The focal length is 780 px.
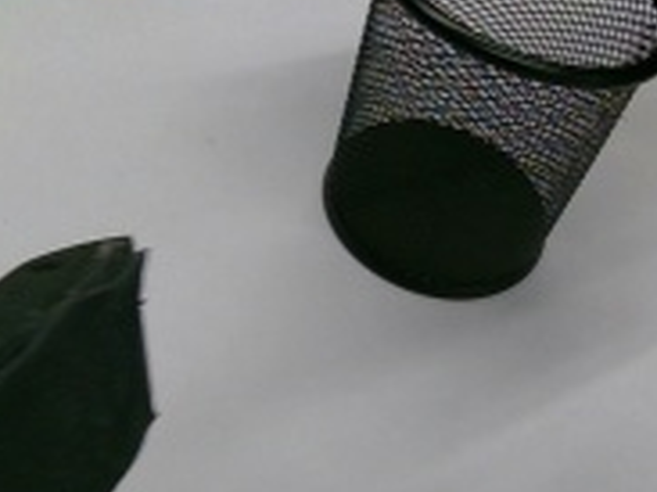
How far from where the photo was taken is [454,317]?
0.254 metres

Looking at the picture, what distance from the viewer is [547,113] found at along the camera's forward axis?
0.197 meters

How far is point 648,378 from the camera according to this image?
25.1 cm

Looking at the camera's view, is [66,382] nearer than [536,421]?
Yes

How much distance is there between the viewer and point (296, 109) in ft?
1.006

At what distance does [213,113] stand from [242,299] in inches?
3.31

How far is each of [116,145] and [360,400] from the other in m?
0.122

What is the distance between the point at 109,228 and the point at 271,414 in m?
0.080

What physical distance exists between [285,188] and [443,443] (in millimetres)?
107

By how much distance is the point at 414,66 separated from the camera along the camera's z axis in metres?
0.204

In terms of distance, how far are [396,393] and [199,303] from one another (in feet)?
0.213

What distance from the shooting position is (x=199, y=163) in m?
0.279

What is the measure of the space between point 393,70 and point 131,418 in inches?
5.74

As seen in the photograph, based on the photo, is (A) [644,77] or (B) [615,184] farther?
(B) [615,184]

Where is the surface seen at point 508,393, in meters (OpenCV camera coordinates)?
(0.057, 0.046, 0.239)

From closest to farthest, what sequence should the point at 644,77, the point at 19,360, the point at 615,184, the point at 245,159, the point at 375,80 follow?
1. the point at 19,360
2. the point at 644,77
3. the point at 375,80
4. the point at 245,159
5. the point at 615,184

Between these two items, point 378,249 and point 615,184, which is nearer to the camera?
point 378,249

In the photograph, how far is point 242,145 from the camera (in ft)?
0.946

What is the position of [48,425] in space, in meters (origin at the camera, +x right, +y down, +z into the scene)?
(-0.025, 0.016, 0.075)

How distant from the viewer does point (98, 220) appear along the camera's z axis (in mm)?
255

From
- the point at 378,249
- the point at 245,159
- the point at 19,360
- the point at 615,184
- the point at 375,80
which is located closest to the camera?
the point at 19,360

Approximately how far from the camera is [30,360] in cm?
7.2

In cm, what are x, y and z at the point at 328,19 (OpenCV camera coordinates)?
(0.1, -9.9, 34.9)
